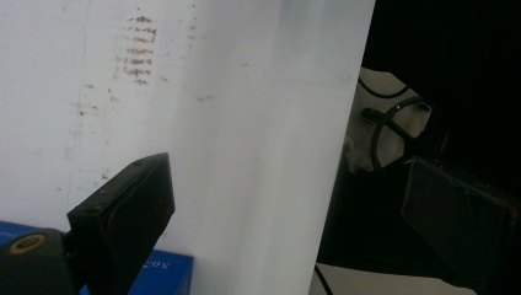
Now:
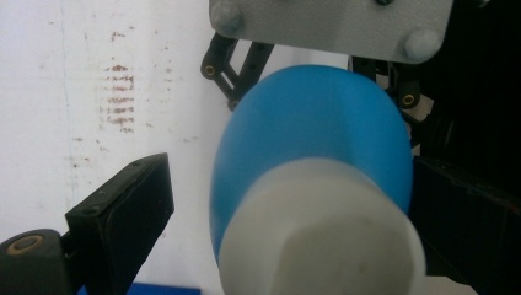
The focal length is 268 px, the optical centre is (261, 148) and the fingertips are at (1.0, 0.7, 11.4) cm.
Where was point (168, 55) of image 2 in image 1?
[195, 13]
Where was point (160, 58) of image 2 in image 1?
[186, 14]
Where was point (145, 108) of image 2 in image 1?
[163, 62]
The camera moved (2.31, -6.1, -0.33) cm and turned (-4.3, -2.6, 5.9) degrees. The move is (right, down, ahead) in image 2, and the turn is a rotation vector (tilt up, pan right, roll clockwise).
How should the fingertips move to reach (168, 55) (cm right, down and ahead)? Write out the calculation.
Match in image 1: (195, 13)
Lens distortion: small
With the camera's turn undone = (195, 13) rotated by (4.3, 2.6, -5.9) degrees = (190, -4)
Disparity in y = -4 - 55 = -59 px
Pixels from centre = -4 - 148 = -152 px
Depth = (focal length * move down - pixels from centre * move ahead) / disparity = (268 * (-6.1) - (-152) * (-0.33)) / (-59) = (-1634.8 - 50.16) / (-59) = -1684.96 / (-59) = 28.6 cm
Right of the camera = (x - centre x) * depth / focal length = (168 - 261) * 28.6 / 268 = -9.9 cm
Down from the camera = (y - centre y) * depth / focal length = (55 - 148) * 28.6 / 268 = -9.9 cm
From the fingertips = (right, down, depth) - fingertips = (-9.9, -9.9, 28.6) - (1.0, 0.7, 11.4) = (-10.9, -10.6, 17.2) cm
If I closed now, would that point be between the fingertips? no
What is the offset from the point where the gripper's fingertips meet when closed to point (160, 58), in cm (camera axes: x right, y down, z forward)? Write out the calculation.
Match in image 1: (186, 14)
Lens distortion: small
With the camera's turn undone = (186, 14) rotated by (4.3, 2.6, -5.9) degrees = (181, -2)
Disparity in y = -2 - 58 = -60 px
Pixels from centre = -2 - 148 = -150 px
Depth = (focal length * move down - pixels from centre * move ahead) / disparity = (268 * (-6.1) - (-150) * (-0.33)) / (-60) = (-1634.8 - 49.5) / (-60) = -1684.3 / (-60) = 28.1 cm
Right of the camera = (x - centre x) * depth / focal length = (160 - 261) * 28.1 / 268 = -10.6 cm
Down from the camera = (y - centre y) * depth / focal length = (58 - 148) * 28.1 / 268 = -9.4 cm
From the fingertips = (right, down, depth) - fingertips = (-10.6, -9.4, 28.1) - (1.0, 0.7, 11.4) = (-11.6, -10.1, 16.7) cm
If I closed now, would that point be between the fingertips? no
